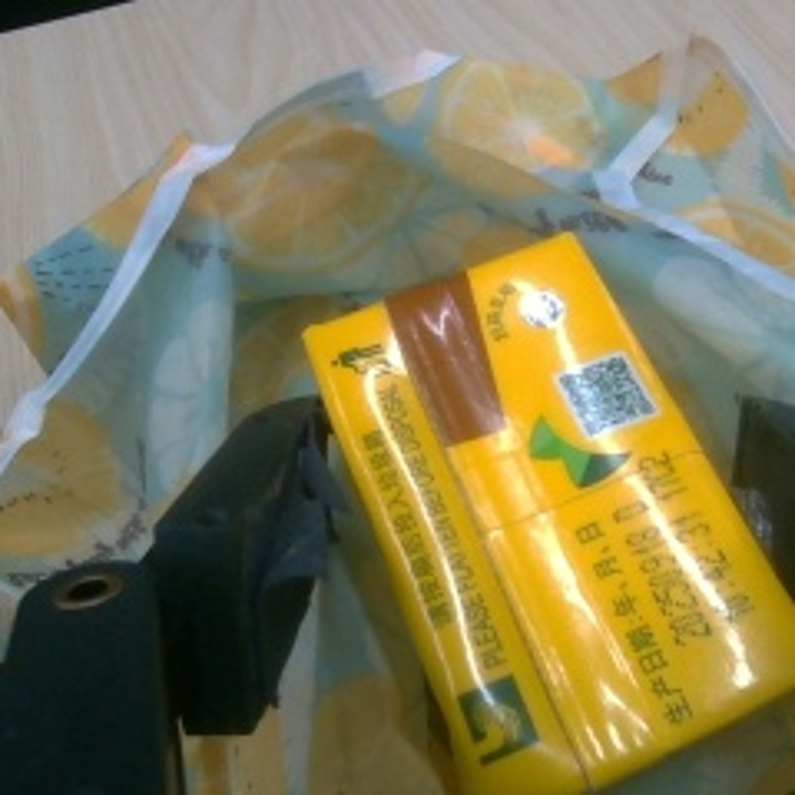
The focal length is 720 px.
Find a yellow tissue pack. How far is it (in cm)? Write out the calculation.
Position in the image: (611, 634)
Edges: (391, 584), (704, 456)
Span in the image = √((704 − 391)² + (584 − 456)²) = 338 px
Actual span ≈ 4.2 cm
Depth = focal length × actual span / span in the image = 720 × 4.2 / 338 = 8.9 cm
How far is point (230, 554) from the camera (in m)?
0.065
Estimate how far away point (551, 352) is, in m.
0.090
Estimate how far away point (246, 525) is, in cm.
6.6
